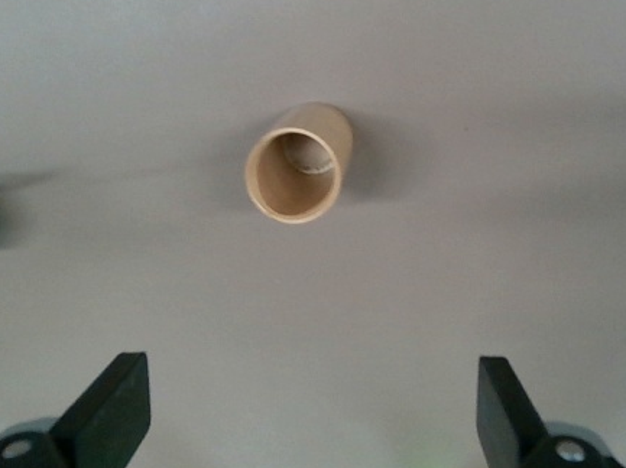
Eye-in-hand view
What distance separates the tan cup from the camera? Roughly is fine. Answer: 0.55 m
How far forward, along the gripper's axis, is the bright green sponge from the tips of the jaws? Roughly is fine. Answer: not in this picture
